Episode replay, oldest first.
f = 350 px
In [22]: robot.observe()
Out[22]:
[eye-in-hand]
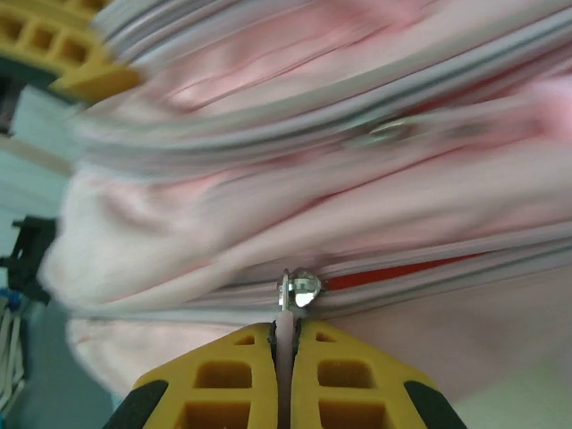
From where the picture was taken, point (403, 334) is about 9.9cm away.
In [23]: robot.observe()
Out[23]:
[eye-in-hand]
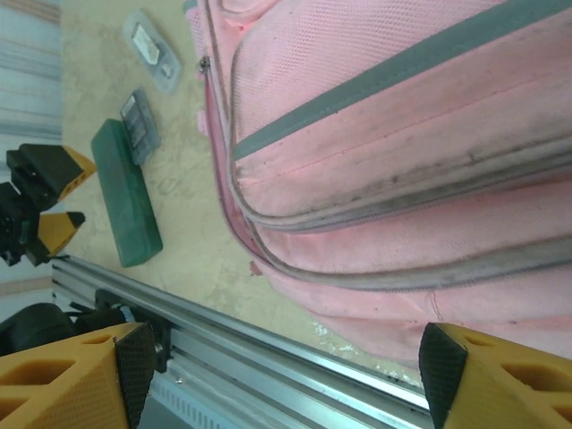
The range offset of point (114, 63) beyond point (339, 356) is 21.3cm.
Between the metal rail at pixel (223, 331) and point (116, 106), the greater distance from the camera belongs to point (116, 106).
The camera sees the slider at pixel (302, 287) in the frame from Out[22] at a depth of 9.2cm.
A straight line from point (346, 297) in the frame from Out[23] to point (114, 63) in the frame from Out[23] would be 50.4cm long.
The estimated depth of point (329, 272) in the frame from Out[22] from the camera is 9.7cm.
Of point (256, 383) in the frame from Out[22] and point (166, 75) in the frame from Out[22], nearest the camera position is point (256, 383) in the frame from Out[22].
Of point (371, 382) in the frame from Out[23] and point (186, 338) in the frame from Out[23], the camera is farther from point (186, 338) in the frame from Out[23].
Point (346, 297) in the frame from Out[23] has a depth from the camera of 18.9cm.
